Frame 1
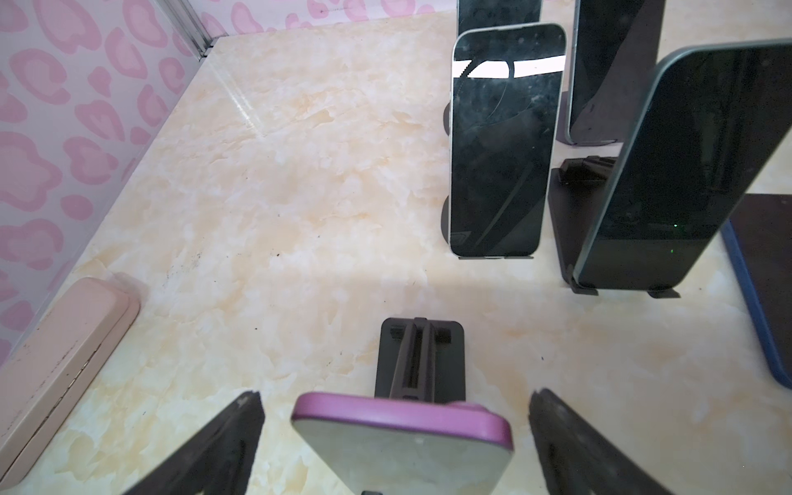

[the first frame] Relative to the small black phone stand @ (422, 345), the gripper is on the left.
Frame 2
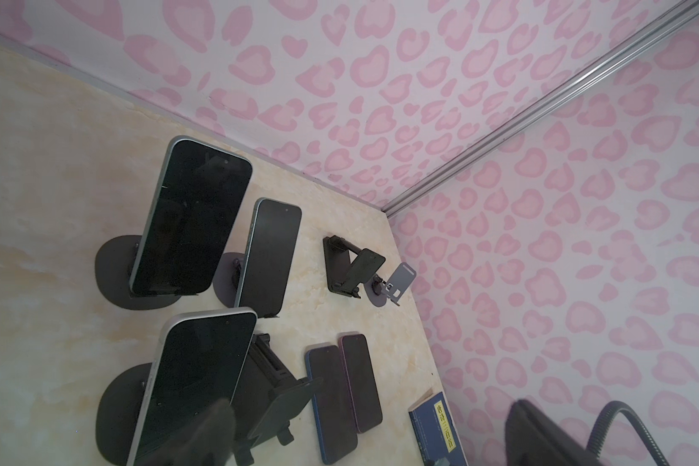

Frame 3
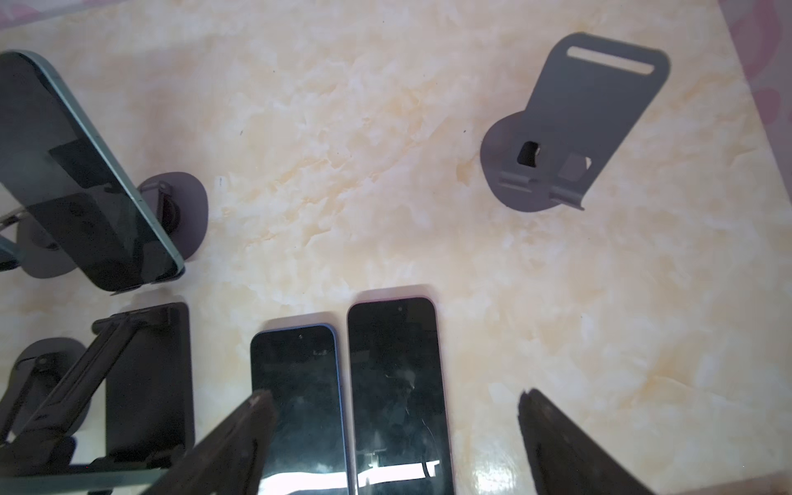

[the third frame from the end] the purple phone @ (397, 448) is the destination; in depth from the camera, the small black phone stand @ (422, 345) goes closer
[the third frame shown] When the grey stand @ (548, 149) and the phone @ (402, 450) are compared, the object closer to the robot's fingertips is the phone.
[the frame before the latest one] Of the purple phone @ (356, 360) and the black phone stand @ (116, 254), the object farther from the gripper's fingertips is the purple phone.
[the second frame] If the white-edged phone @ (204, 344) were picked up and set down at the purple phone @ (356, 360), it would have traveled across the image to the right.
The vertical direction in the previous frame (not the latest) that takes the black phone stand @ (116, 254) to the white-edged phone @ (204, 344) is down.
